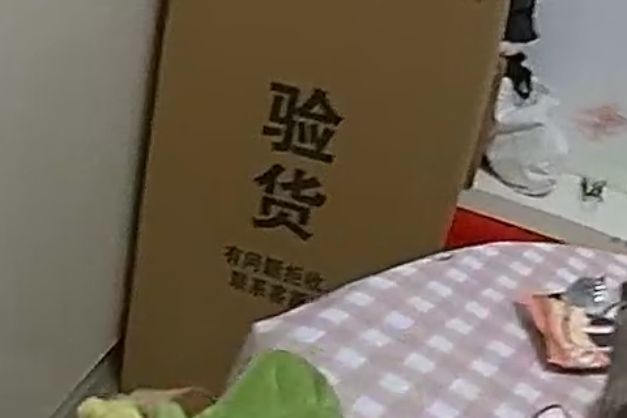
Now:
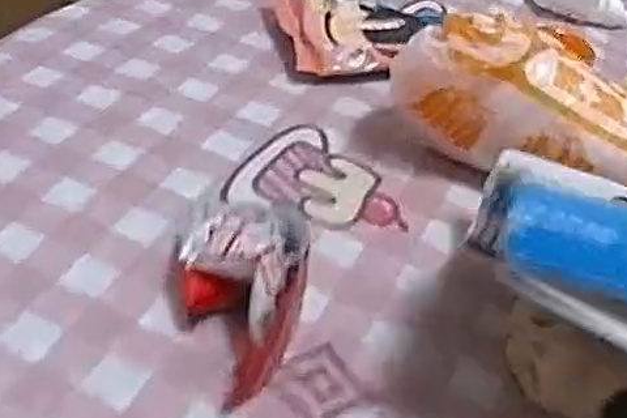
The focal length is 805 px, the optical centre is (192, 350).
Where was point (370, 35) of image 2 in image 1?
[593, 338]
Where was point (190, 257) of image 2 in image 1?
out of view
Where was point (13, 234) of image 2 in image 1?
out of view
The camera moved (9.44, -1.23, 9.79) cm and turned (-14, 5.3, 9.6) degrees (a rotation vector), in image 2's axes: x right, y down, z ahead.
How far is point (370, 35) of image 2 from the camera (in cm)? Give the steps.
Same point in image 1: (593, 338)
Lens distortion: too large to triangulate
Depth by eye ≈ 28.7 cm
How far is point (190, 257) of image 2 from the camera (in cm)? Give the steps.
Same point in image 1: out of view, so can't triangulate
Depth by eye ≈ 19.7 cm
